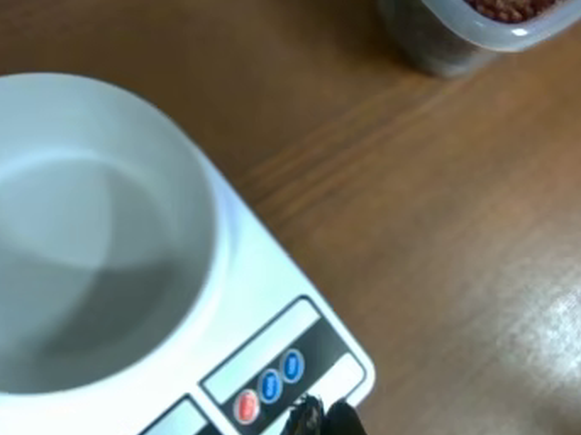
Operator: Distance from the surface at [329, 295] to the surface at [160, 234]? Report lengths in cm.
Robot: 10cm
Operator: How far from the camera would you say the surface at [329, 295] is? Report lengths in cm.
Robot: 30cm
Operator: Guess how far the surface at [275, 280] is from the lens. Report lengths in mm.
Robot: 278mm
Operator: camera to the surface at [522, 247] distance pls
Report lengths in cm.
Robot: 34cm
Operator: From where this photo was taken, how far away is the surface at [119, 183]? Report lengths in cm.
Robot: 26cm
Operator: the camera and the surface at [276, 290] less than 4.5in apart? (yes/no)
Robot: no
